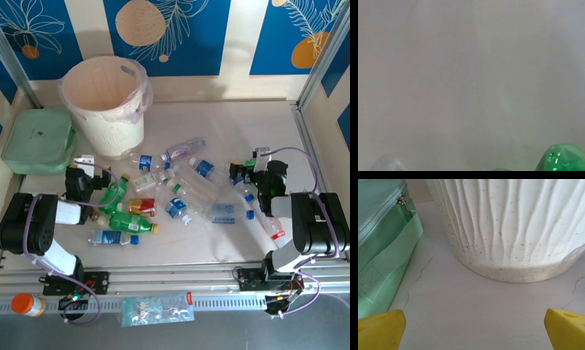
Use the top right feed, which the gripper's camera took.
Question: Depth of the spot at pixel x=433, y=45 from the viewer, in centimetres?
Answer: 24.0 centimetres

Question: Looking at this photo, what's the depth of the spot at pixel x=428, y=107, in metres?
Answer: 0.204 metres

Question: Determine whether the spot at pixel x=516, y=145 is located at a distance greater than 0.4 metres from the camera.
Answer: no

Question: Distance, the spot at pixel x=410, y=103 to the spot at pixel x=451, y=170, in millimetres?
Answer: 54 millimetres

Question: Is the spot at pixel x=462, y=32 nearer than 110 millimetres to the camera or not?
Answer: no

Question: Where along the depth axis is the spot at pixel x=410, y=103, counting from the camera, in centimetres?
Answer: 20.7 centimetres

